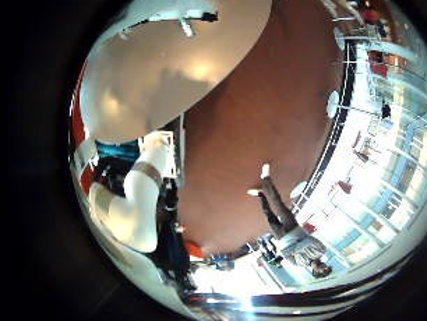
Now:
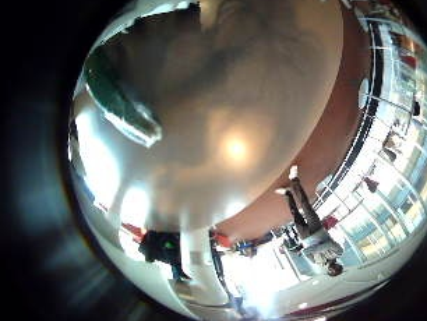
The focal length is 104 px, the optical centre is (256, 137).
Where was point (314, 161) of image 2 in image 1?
[286, 163]
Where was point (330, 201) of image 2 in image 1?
[306, 209]
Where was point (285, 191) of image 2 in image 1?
[257, 193]
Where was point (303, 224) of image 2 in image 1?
[277, 223]
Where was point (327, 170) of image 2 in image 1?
[300, 177]
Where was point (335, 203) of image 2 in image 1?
[312, 210]
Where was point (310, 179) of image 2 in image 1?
[284, 185]
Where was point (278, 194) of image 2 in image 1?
[250, 196]
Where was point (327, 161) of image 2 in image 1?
[299, 165]
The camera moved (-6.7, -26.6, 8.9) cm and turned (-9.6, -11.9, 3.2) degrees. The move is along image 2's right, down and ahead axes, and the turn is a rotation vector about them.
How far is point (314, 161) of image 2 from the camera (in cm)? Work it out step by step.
Same point in image 1: (286, 163)
Lens distortion: too large to triangulate
Estimated depth ≈ 157.3 cm
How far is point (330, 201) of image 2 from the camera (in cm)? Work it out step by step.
Same point in image 1: (306, 209)
Lens distortion: too large to triangulate
Estimated depth ≈ 220.3 cm
